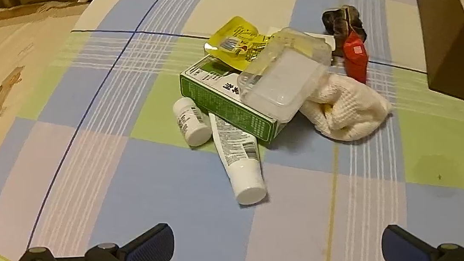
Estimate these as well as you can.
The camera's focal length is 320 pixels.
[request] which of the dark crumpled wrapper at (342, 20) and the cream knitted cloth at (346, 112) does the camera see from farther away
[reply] the dark crumpled wrapper
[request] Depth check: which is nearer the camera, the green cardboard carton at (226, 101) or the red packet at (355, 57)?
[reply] the green cardboard carton
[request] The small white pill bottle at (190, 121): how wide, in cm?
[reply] about 3 centimetres
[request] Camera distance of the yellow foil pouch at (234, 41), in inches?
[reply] about 13 inches
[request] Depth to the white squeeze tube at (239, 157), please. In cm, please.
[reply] about 29 centimetres
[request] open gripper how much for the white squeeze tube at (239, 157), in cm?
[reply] about 4 centimetres
